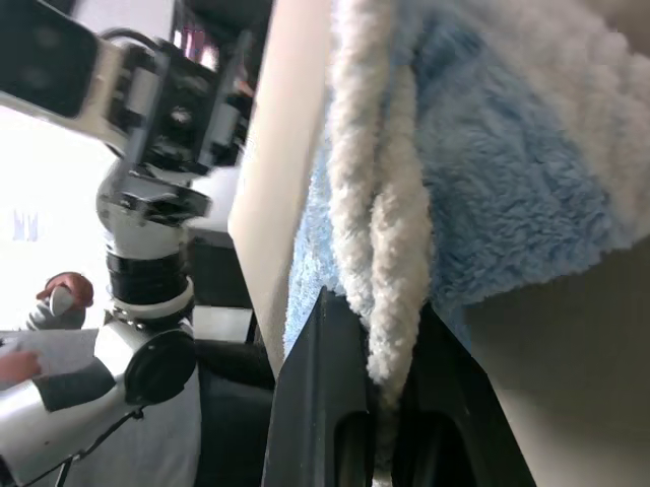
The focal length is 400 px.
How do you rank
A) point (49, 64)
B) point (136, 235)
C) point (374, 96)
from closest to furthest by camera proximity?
point (374, 96) → point (49, 64) → point (136, 235)

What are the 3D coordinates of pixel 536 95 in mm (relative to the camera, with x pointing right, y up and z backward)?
(37, 25, -67)

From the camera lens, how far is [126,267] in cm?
30.4

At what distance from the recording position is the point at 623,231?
6.4 cm

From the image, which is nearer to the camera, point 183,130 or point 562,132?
point 562,132

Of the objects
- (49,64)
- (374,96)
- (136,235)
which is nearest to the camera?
(374,96)

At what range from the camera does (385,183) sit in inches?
2.42

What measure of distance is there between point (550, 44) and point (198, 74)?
15.2 centimetres

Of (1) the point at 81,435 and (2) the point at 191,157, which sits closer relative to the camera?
(2) the point at 191,157

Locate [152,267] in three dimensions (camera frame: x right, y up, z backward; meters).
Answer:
(-0.129, -0.018, -0.311)

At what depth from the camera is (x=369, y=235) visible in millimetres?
63

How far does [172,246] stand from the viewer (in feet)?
1.01

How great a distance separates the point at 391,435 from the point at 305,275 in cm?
4.5

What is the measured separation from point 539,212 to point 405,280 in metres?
0.03

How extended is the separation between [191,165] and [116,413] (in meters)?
0.24

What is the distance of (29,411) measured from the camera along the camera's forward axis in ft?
0.96

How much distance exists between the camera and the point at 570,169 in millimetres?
65

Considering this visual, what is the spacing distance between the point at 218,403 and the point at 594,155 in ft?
2.98

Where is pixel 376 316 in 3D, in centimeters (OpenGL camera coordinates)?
(0.9, -1.1, -6.3)

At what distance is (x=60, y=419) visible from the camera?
297mm

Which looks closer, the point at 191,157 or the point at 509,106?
the point at 509,106

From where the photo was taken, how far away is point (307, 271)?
98 mm

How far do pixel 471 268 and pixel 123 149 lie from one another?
0.596 ft
